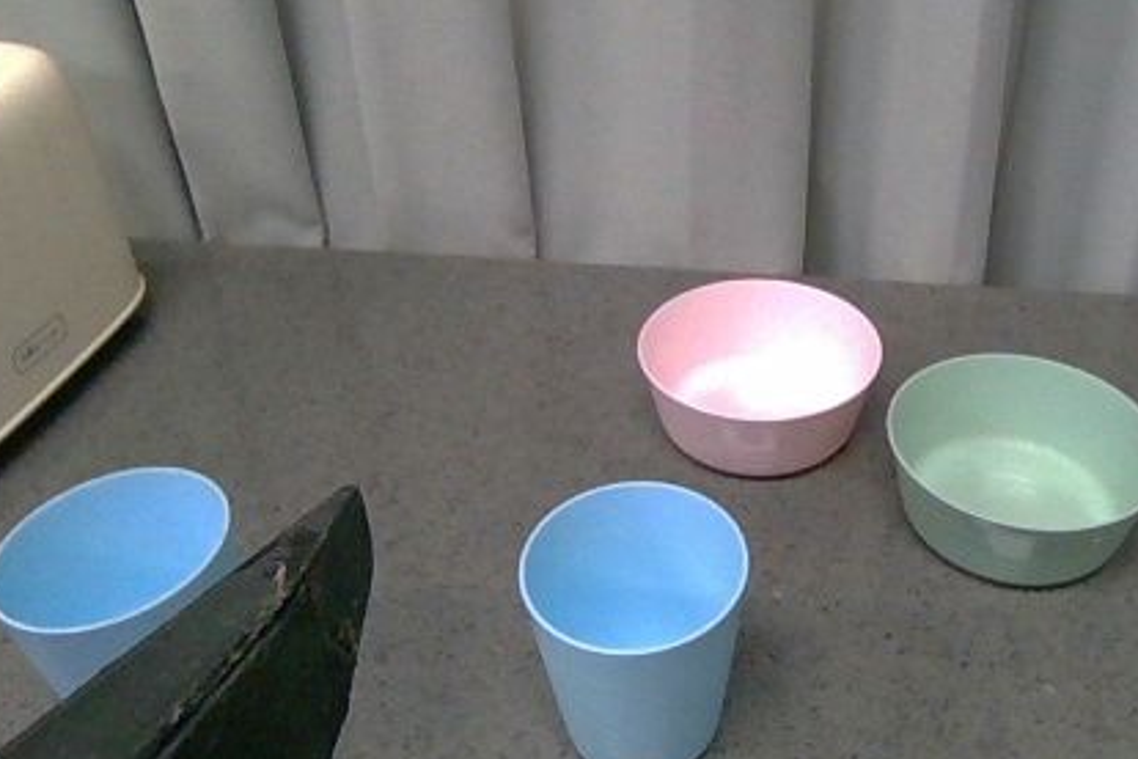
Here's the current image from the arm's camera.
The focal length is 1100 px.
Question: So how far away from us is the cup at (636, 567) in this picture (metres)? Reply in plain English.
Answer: The depth of the cup at (636, 567) is 0.410 m.

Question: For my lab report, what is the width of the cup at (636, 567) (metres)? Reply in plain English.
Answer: The cup at (636, 567) is roughly 0.073 m across.

